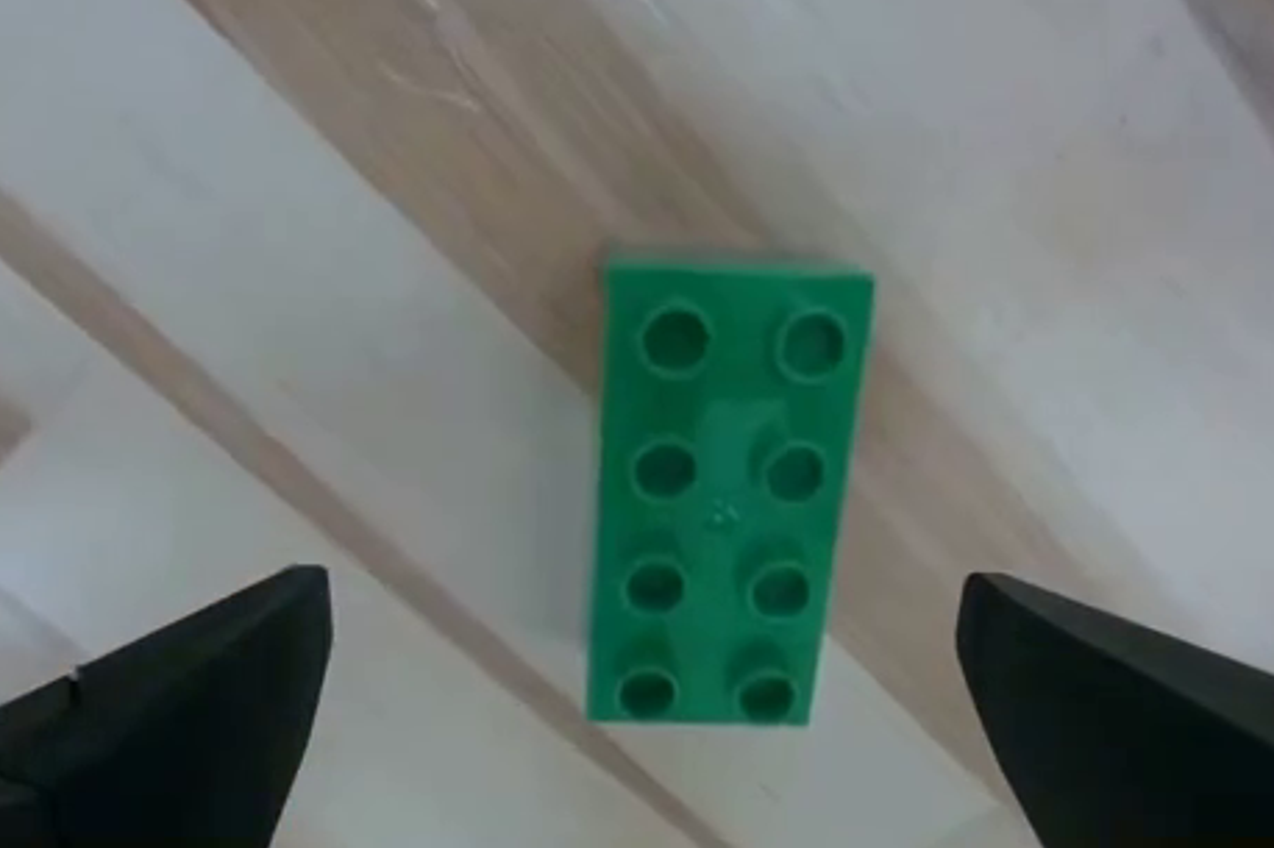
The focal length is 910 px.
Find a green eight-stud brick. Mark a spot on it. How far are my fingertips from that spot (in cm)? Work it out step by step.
Where the fingertips would meet: at (655, 605), depth ≈ 10.9 cm
Green eight-stud brick: at (727, 490), depth ≈ 11.3 cm
Forward = object depth - fingertip depth = 11.3 - 10.9 = 0.4 cm
Right of the fingertips ≈ 0.9 cm
Down from the fingertips ≈ -1.4 cm
Distance = sqrt(forward^2 + right^2 + down^2) = sqrt(0.4^2 + 0.9^2 + (-1.4)^2) = 1.7 cm
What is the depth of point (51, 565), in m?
0.140
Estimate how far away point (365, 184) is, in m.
0.120
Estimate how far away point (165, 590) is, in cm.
14.2
